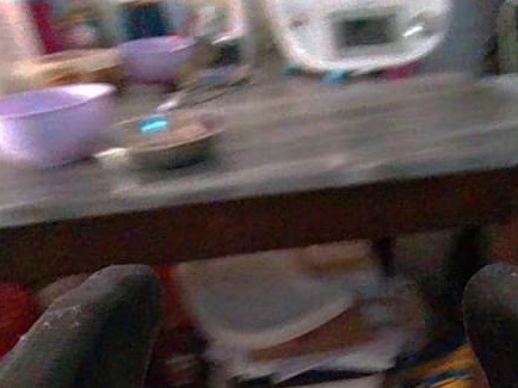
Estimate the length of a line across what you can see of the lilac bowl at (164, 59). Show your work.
Real size ≈ 11.3 cm
Endpoints: (123, 59), (190, 59)
Size in the image = 190 − 123 = 67 px
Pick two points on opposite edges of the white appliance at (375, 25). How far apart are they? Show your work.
Real size ≈ 27.8 cm
Endpoints: (271, 25), (446, 25)
Size in the image = 446 − 271 = 175 px
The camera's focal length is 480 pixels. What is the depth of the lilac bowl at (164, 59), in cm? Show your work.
Distance from the camera = focal length × real size ÷ size in the image = 480 × 11.3 ÷ 67 = 81.0 cm
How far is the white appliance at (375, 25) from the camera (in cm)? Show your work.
Distance from the camera = focal length × real size ÷ size in the image = 480 × 27.8 ÷ 175 = 76.3 cm
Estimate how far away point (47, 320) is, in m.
0.072
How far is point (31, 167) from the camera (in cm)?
52.0
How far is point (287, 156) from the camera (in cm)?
48.3
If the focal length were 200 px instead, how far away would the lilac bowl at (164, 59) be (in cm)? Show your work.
Distance from the camera = focal length × real size ÷ size in the image = 200 × 11.3 ÷ 67 = 33.7 cm
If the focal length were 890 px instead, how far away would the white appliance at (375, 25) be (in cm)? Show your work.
Distance from the camera = focal length × real size ÷ size in the image = 890 × 27.8 ÷ 175 = 141.4 cm
